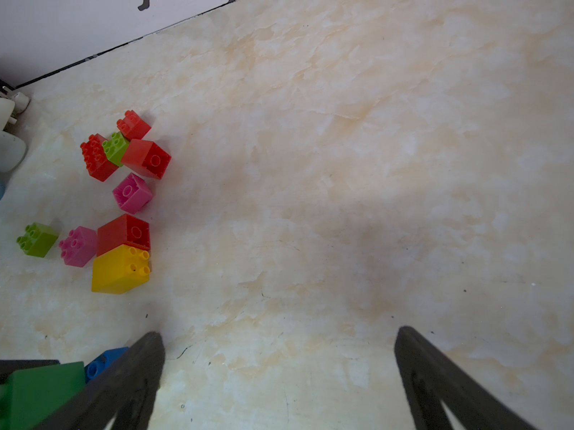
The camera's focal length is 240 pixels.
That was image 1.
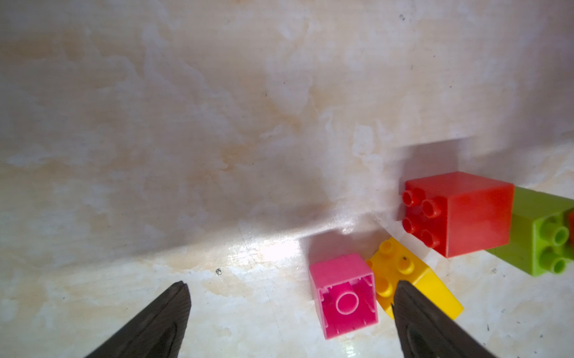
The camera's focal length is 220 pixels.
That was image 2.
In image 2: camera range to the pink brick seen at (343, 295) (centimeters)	11.9
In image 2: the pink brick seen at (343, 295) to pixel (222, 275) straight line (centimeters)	7.0
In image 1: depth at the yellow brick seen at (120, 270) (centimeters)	22.8
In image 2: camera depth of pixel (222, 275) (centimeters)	12.9
